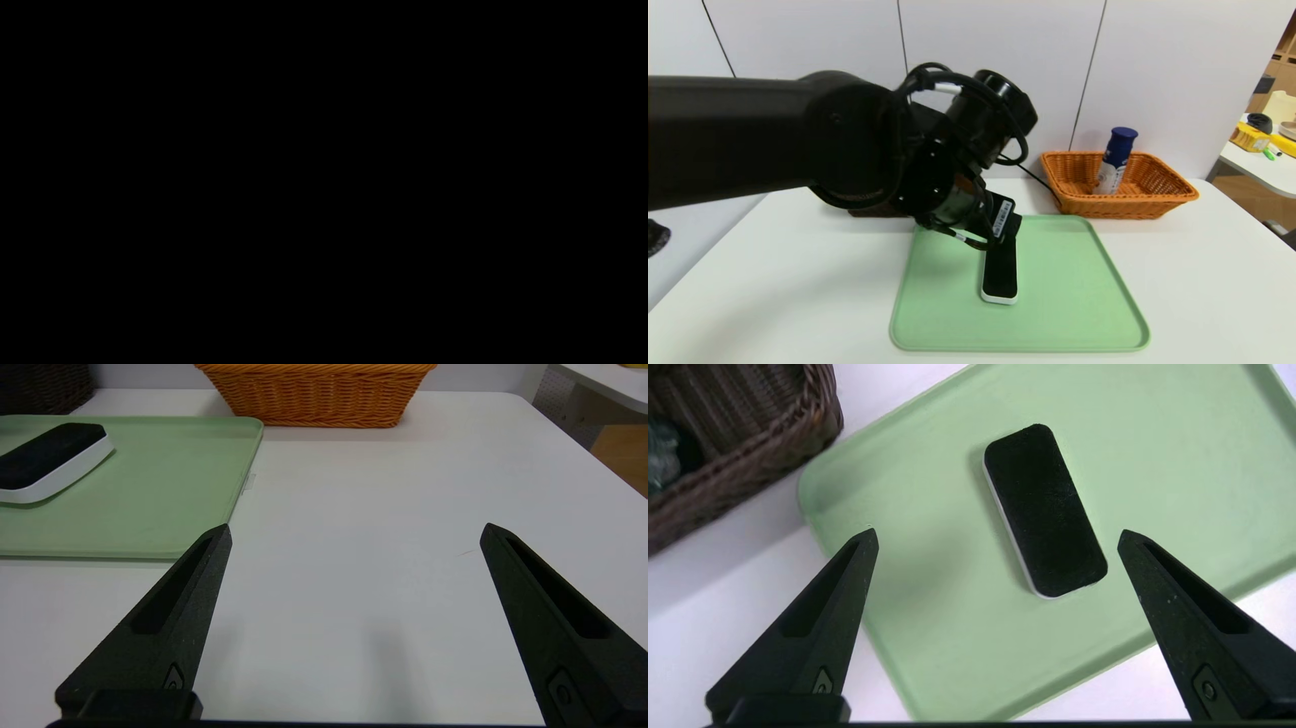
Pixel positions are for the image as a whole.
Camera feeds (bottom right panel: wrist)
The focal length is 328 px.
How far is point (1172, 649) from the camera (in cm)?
8.9
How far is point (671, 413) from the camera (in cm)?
28.7
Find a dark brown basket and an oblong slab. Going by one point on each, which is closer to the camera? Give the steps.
Dark brown basket: pixel (764, 445), depth: about 18.6 cm
Oblong slab: pixel (1046, 511), depth: about 23.8 cm
Comparison: 18.6 < 23.8
Closer to the camera: dark brown basket
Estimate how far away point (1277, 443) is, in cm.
25.7
